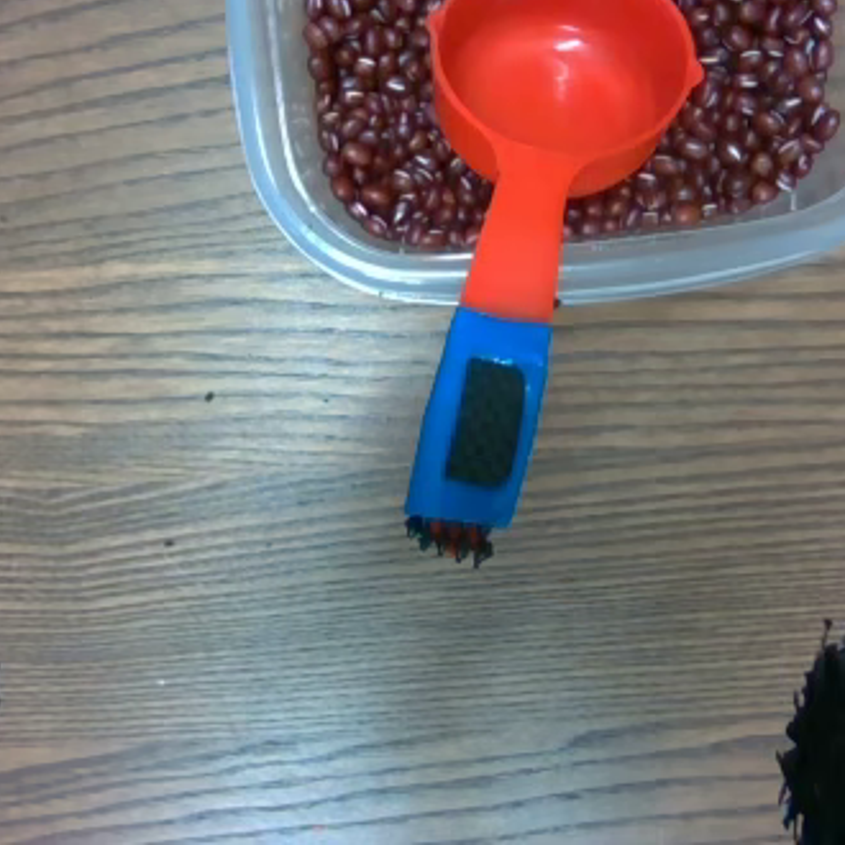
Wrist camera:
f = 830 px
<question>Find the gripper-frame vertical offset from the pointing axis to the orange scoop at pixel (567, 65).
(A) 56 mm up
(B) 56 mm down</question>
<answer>(A)</answer>
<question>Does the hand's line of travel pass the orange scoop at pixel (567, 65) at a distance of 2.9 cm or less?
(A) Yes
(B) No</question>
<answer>(B)</answer>
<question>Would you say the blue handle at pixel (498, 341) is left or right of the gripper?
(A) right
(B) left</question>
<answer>(A)</answer>
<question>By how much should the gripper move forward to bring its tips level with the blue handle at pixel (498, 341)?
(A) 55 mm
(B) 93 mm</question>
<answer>(B)</answer>
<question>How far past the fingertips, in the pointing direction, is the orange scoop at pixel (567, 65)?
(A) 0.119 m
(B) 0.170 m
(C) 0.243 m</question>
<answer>(B)</answer>
